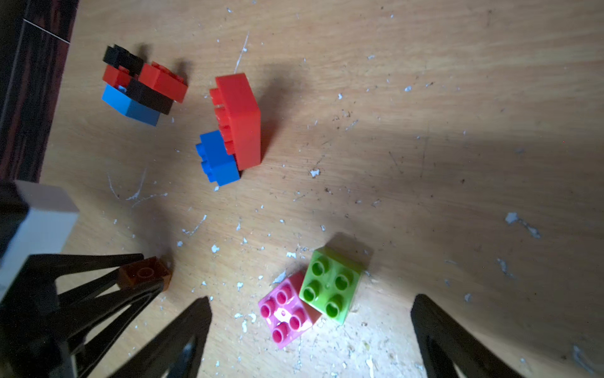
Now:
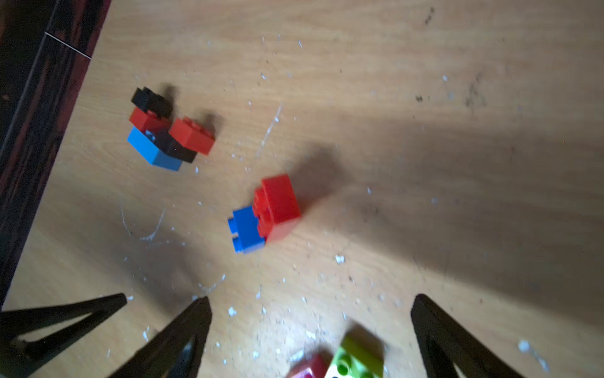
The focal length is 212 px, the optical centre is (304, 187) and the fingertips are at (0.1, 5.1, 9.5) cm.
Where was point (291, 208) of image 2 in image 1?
[250, 104]
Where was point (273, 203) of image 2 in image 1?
[229, 100]
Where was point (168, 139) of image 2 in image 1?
[137, 85]
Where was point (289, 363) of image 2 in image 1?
[271, 286]
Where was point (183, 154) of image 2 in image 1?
[157, 103]
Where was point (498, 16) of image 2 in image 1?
out of view
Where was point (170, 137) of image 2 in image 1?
[139, 83]
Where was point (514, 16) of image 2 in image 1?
out of view
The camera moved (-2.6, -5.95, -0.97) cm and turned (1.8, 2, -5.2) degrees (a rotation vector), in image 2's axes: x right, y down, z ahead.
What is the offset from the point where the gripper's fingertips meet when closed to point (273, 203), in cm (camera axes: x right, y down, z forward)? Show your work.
Same point in image 1: (229, 100)
Lens distortion: small
Corrected for the turn = (229, 100) rotated by (-1.8, -2, 5.2) degrees = (230, 100)
Shift in y = 100 - 203 = -103 px
Pixels from centre = 100 - 187 = -87 px
Depth = (focal length * move down - pixels from centre * move ahead) / shift = (212 * (-5.95) - (-87) * (-0.97)) / (-103) = (-1261.4 - 84.39) / (-103) = -1345.79 / (-103) = 13.1 cm
Right of the camera = (x - centre x) * depth / focal length = (273 - 304) * 13.1 / 212 = -1.9 cm
Down from the camera = (y - centre y) * depth / focal length = (203 - 187) * 13.1 / 212 = 1.0 cm
Offset = (right, down, depth) - fingertips = (-1.9, 1.0, 13.1) - (0.1, 5.1, 9.5) = (-2.0, -4.1, 3.6) cm
Between the fingers? no
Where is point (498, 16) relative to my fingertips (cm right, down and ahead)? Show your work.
Same point in image 1: out of view, so can't triangulate
Depth ≈ 16.0 cm
Right of the camera ≈ 14.7 cm
Down from the camera ≈ -12.1 cm
Offset = (right, down, depth) - fingertips = (14.7, -12.1, 16.0) - (0.1, 5.1, 9.5) = (14.6, -17.2, 6.5) cm
Between the fingers? no
